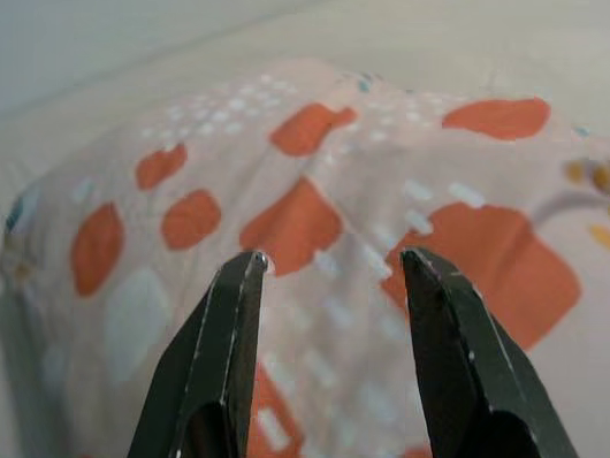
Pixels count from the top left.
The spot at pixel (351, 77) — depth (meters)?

Approximately 0.400 m

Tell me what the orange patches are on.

The pale patterned fabric

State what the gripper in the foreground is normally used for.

Grasping and holding objects

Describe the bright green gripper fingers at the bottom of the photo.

The gripper fingers are black, not bright green.

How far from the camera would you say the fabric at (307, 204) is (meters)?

Approximately 0.268 m

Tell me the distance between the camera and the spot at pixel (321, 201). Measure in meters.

Approximately 0.268 m

